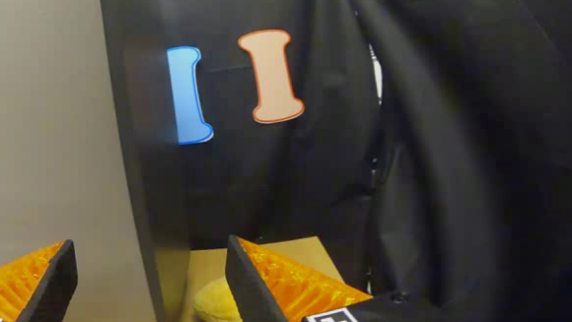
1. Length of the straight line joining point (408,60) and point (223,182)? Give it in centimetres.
It comes to 66 cm.
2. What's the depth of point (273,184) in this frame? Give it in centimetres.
That's 98 cm.
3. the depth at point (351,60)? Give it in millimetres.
950 mm or so.
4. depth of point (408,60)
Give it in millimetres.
It's roughly 783 mm from the lens.
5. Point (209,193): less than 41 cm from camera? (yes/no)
no
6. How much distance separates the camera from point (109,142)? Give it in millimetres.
Point (109,142) sits about 253 mm away.
